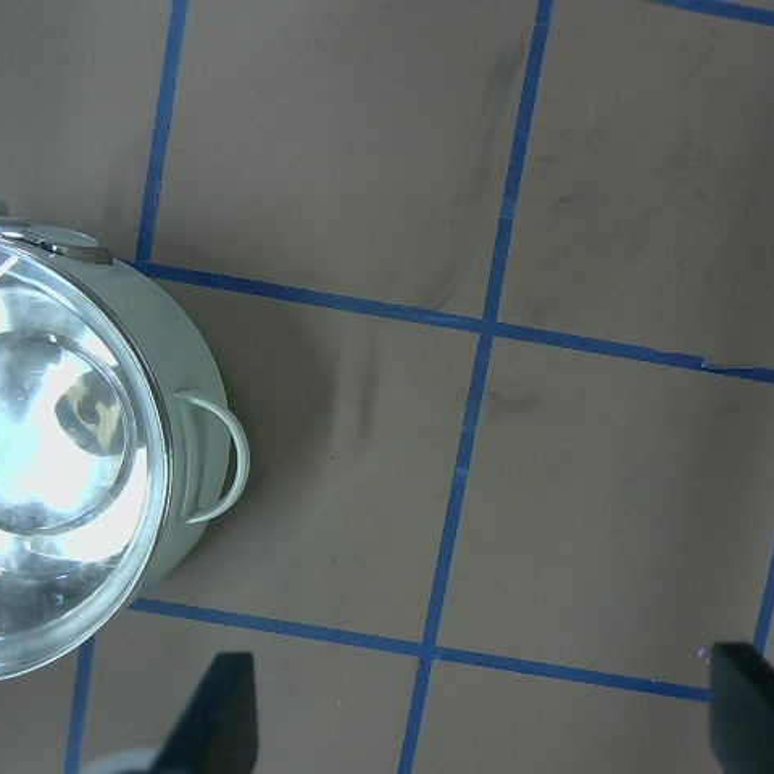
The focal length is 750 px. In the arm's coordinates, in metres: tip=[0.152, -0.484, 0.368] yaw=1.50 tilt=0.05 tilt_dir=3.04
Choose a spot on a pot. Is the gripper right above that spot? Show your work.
Pot: at (71, 431)
Going straight down, the gripper lands at: (439, 446)
Error right in the picture ≈ -0.240 m
Error up in the picture ≈ 0.019 m
Picture right, in the arm's axes = (cos(yaw), sin(yaw)) = (cos(1.50), sin(1.50)) = (0.071, 0.997)
Picture up, in the arm's axes = (-sin(yaw), cos(yaw)) = (-0.997, 0.071)
Move = error right × picture right + error up × picture up = -0.240 × (0.071, 0.997) + 0.019 × (-0.997, 0.071) = (-0.036, -0.238) m
New position = tip + move = (0.152, -0.484) + (-0.036, -0.238) = (0.116, -0.722) m
Length of the move = √((-0.036)² + (-0.238)²) = 0.241 m
Lined up (within 0.02 m)? 0.241 ≥ 0.02, so no
